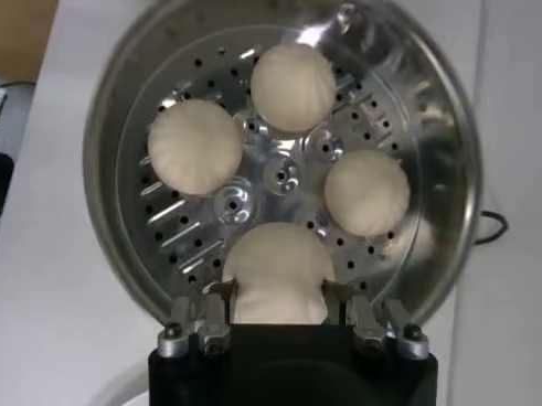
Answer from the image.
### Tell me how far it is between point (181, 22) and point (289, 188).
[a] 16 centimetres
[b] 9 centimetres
a

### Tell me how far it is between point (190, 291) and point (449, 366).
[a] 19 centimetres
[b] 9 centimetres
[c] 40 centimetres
c

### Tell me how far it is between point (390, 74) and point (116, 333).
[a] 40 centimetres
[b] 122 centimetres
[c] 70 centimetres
a

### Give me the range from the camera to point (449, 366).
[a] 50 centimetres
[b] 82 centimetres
a

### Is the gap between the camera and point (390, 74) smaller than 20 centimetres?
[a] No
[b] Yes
a

